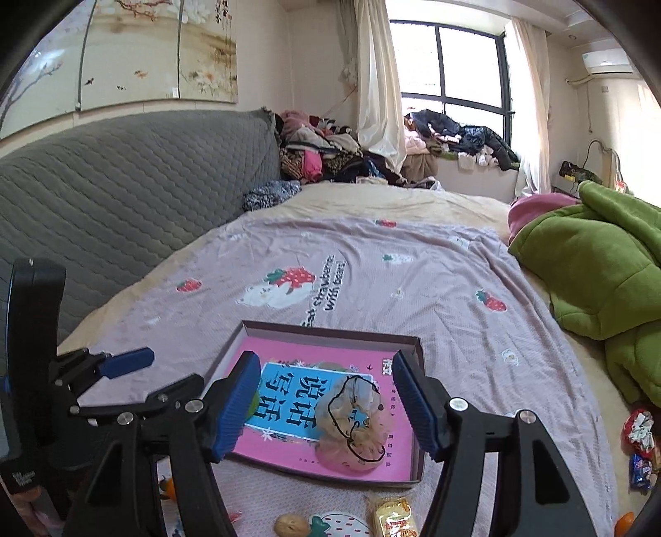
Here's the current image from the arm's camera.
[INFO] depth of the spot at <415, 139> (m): 2.09
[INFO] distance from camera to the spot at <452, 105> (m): 2.24
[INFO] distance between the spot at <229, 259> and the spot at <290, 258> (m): 0.18
